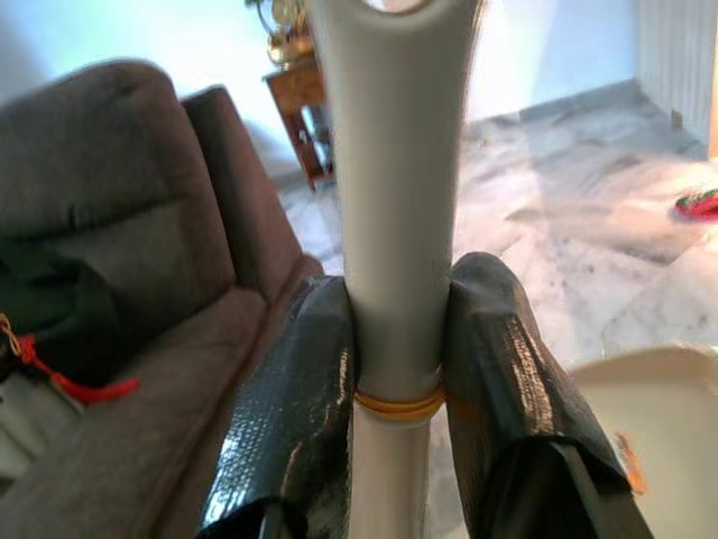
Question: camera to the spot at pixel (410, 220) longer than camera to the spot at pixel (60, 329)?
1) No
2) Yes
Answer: 1

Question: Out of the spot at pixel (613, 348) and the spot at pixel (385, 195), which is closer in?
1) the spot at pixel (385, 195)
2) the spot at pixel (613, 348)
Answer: 1

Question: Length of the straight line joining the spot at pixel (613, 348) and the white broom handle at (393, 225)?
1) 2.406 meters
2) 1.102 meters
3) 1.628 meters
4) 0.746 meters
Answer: 2

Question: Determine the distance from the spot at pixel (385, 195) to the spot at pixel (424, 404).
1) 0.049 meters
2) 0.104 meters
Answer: 1

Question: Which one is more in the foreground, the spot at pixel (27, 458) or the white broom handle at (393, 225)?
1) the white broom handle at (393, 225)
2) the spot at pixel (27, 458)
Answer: 1

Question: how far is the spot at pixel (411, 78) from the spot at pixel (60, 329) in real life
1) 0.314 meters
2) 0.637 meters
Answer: 2

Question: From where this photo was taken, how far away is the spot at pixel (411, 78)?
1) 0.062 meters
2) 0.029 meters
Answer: 1

